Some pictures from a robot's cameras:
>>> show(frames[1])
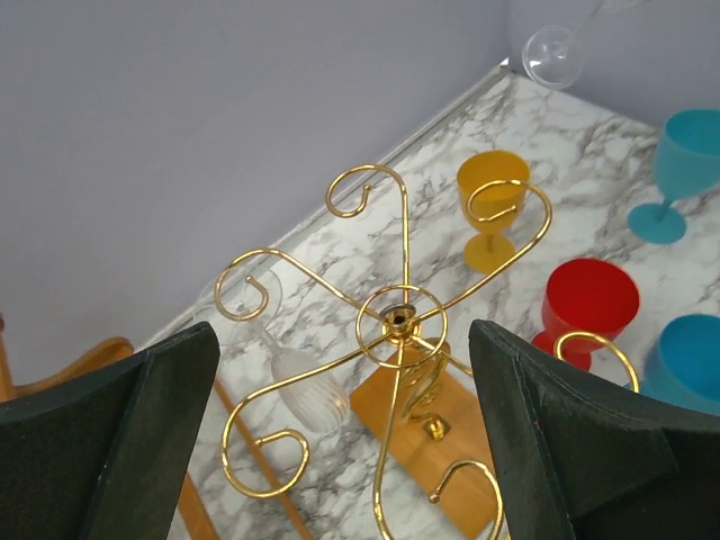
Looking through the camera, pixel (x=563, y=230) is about 65.7cm away.
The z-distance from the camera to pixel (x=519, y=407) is 10.5cm.
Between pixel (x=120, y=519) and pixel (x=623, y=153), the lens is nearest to pixel (x=120, y=519).
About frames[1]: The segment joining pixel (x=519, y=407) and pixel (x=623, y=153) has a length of 75.1cm.
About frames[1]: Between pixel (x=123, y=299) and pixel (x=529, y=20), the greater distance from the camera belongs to pixel (x=529, y=20).
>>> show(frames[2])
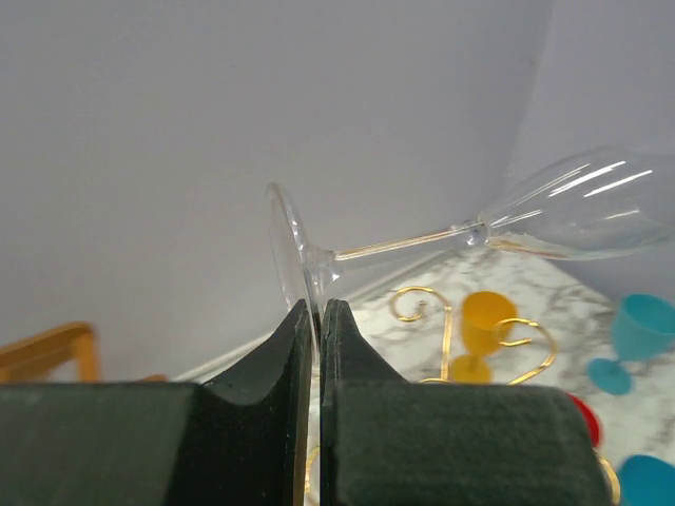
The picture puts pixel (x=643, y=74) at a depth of 69.0cm.
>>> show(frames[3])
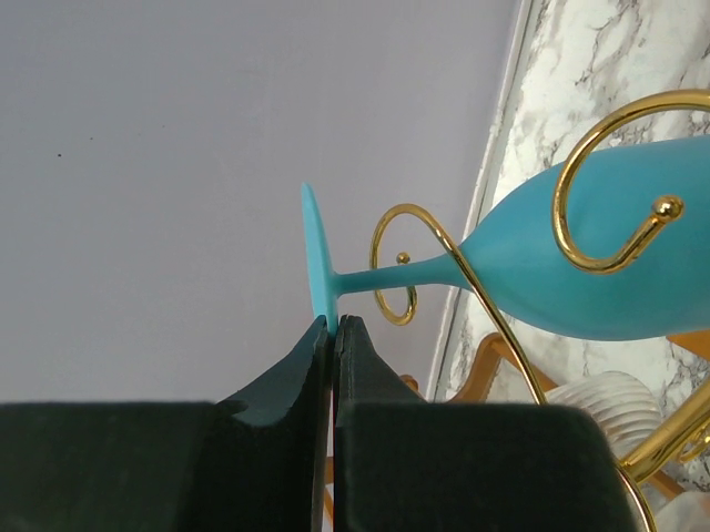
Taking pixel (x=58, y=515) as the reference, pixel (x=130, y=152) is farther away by 38.5cm.
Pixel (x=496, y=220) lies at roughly 16.4cm from the camera.
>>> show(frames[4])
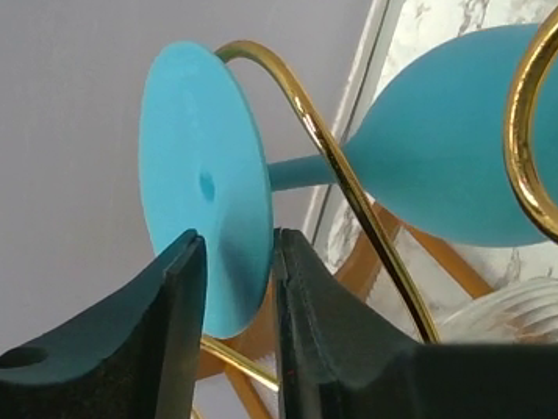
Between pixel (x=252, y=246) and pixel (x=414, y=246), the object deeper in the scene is pixel (x=414, y=246).
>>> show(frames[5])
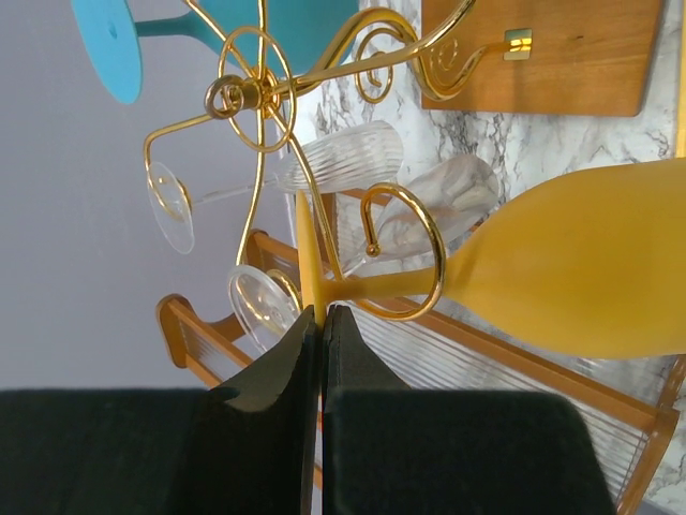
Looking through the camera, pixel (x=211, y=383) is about 51.4cm away.
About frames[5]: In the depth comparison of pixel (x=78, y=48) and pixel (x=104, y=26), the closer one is pixel (x=104, y=26).
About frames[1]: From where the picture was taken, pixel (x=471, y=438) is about 51.0cm away.
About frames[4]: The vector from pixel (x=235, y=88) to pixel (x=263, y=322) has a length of 44.5cm.
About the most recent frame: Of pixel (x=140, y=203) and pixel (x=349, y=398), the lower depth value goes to pixel (x=349, y=398).
